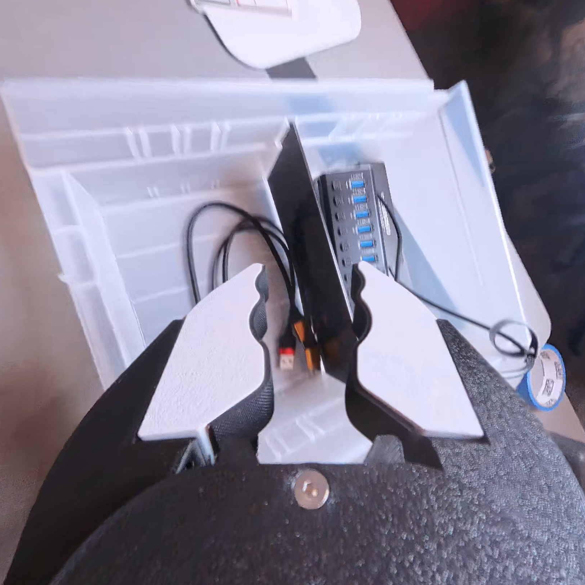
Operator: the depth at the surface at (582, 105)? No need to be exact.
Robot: about 119 cm
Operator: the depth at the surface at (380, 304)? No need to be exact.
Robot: about 10 cm
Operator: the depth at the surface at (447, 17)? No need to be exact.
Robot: about 132 cm
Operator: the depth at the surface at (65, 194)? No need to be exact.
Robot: about 17 cm
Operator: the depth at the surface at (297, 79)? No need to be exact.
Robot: about 28 cm
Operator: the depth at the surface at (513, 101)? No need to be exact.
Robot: about 142 cm
